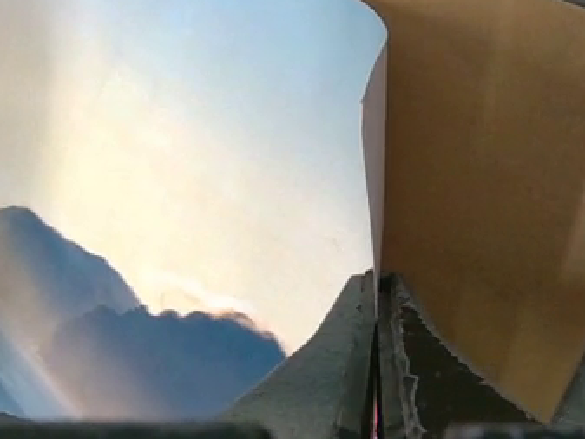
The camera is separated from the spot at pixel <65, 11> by 25.2 cm.
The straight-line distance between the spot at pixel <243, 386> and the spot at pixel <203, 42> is 9.3 cm.
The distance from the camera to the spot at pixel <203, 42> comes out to 20.8 cm.
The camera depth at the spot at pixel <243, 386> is 20.1 cm.
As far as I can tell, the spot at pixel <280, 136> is 19.0 cm from the camera.
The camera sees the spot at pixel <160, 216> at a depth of 22.2 cm.
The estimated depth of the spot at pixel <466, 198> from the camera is 15.5 cm.
